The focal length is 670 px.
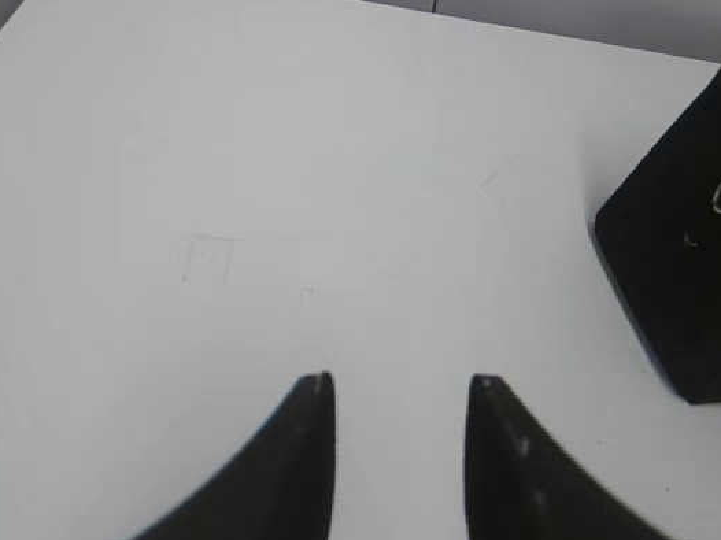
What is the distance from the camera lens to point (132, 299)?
1.267 feet

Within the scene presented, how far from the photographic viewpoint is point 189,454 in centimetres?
33.2

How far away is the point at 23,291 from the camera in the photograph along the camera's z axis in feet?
1.25

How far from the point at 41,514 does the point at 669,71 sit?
593mm

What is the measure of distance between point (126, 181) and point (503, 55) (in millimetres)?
349

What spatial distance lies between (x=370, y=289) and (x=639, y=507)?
0.18m

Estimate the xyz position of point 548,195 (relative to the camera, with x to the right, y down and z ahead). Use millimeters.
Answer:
(137, -54, 481)

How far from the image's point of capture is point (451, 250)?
43.6 cm

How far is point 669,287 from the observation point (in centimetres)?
38.4

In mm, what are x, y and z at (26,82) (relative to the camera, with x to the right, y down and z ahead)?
(-242, -136, 500)

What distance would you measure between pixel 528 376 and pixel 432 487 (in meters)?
0.09

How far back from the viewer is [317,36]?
59.2cm

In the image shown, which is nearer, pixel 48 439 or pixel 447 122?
pixel 48 439

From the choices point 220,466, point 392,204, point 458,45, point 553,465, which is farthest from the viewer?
point 458,45

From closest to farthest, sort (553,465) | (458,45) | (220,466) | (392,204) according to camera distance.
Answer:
(553,465) < (220,466) < (392,204) < (458,45)

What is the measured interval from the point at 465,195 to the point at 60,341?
0.887 feet

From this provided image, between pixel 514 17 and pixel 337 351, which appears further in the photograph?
pixel 514 17

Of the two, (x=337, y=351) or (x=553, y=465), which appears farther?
(x=337, y=351)

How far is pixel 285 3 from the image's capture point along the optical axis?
62.2 cm

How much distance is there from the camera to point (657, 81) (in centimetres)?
59.3

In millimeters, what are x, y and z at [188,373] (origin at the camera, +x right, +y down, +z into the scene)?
(-90, 54, 360)

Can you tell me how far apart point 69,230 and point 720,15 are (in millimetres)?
609

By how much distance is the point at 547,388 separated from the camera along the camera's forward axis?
1.227 ft
